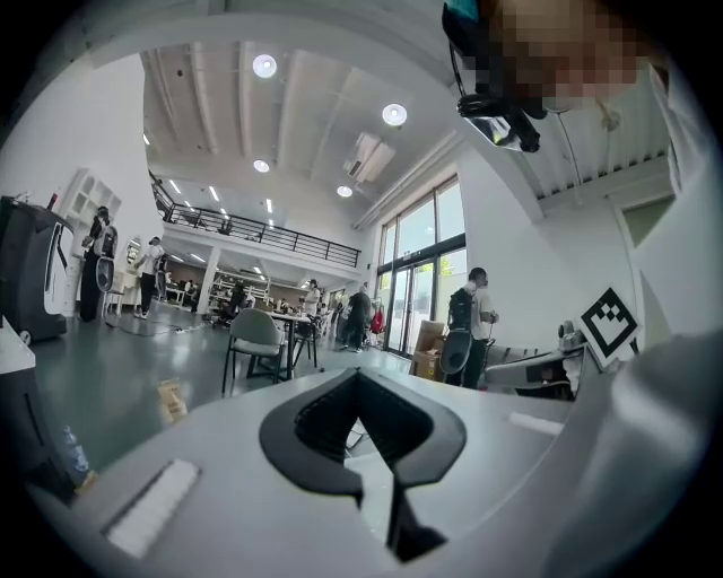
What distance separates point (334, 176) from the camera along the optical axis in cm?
596.8

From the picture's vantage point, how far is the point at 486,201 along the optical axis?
245.3cm

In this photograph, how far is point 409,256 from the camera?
15.180 ft

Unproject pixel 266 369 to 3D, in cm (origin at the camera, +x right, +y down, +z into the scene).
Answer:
(-113.4, 104.1, 185.9)

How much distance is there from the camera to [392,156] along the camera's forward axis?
404.7 cm

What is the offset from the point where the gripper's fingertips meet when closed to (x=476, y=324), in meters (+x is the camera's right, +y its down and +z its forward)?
(1.265, 0.355, 1.477)

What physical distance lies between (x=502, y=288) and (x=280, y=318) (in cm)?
299.4

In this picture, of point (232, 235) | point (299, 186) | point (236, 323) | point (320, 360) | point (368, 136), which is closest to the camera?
point (236, 323)

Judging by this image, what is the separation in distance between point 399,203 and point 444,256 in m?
2.552

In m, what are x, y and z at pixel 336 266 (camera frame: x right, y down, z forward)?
(-0.830, -0.775, 6.674)

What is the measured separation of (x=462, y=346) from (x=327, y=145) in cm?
651.3

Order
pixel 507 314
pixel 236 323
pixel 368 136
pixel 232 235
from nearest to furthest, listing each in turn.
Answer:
pixel 236 323 < pixel 507 314 < pixel 368 136 < pixel 232 235

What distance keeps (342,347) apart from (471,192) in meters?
4.697

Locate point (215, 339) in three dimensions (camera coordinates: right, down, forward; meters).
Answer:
(-2.642, 0.987, 2.569)

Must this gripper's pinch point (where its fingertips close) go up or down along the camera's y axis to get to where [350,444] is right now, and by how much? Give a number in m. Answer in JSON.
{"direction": "down", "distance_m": 0.966}

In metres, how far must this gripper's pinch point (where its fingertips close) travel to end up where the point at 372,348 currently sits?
5.139

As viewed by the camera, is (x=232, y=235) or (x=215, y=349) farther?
(x=232, y=235)

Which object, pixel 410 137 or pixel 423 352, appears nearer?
pixel 423 352

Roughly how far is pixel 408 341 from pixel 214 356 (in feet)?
12.927

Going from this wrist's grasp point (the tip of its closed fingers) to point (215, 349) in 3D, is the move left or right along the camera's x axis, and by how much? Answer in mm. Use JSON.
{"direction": "left", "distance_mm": 2178}

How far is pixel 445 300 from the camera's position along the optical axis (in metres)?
3.338

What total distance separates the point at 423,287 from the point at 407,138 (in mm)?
4265

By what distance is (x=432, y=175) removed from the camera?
3.877 m

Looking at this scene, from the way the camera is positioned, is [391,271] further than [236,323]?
Yes

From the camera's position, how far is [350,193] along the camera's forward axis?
18.307 ft

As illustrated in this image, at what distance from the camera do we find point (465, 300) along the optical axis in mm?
1630

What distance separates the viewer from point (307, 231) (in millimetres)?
6594
